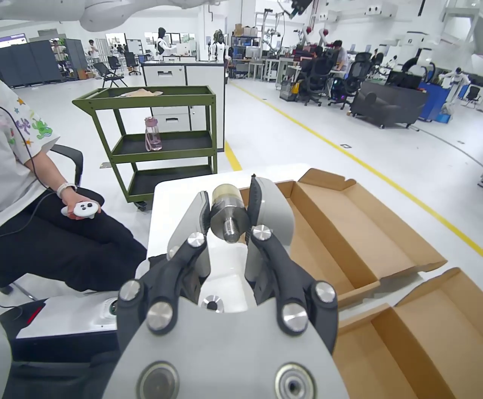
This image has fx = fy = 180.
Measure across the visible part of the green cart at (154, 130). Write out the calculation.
Physical size ~ 70.8 cm
Endpoints: (107, 155), (215, 100)
Size in the image = sqrt((215 - 107)**2 + (155 - 100)**2) = 121 px
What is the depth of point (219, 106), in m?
1.81
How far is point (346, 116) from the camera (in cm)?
308.0
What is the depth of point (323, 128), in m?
2.58
